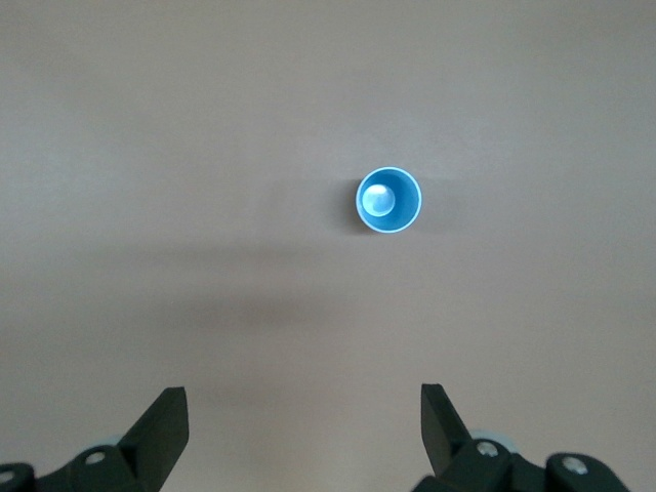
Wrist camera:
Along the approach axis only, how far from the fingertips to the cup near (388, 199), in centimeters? 42.2
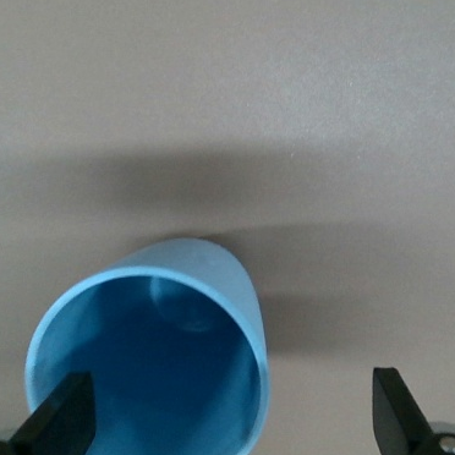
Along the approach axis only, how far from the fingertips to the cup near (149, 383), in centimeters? 4.6
